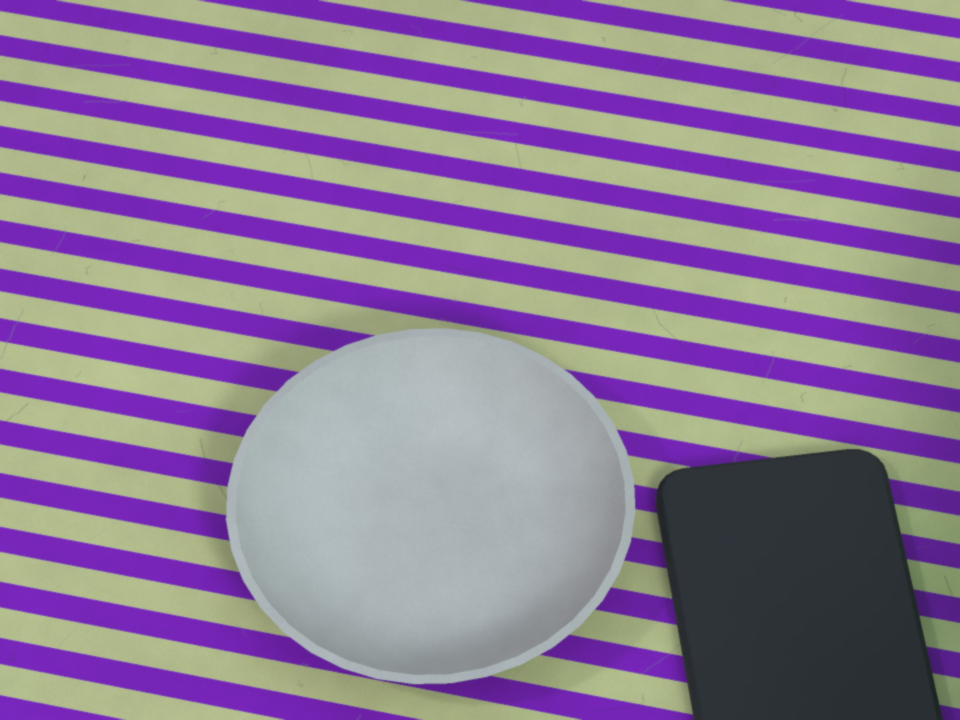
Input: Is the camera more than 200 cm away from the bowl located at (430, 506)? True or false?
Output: False.
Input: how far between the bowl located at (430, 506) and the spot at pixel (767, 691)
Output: Approximately 12.4 cm.
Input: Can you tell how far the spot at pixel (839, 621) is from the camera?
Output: Approximately 97.3 cm.
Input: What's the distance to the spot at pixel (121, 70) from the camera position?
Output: Approximately 110.1 cm.
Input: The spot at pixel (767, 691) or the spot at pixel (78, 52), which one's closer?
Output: The spot at pixel (767, 691).
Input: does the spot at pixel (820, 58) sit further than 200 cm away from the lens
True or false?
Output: False.
